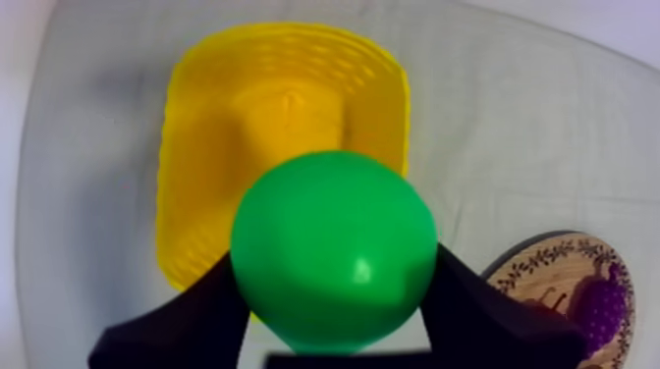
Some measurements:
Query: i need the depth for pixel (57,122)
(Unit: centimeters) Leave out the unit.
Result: 37.1
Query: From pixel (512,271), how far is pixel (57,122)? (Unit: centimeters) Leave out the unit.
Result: 57.2
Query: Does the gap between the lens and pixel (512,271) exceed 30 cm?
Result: Yes.
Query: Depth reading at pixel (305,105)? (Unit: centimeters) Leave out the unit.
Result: 38.2
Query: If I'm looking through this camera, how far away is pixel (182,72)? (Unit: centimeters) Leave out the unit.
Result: 26.8
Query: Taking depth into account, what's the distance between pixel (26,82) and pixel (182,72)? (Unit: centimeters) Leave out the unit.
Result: 30.4
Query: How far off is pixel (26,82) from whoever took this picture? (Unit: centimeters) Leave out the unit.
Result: 36.5
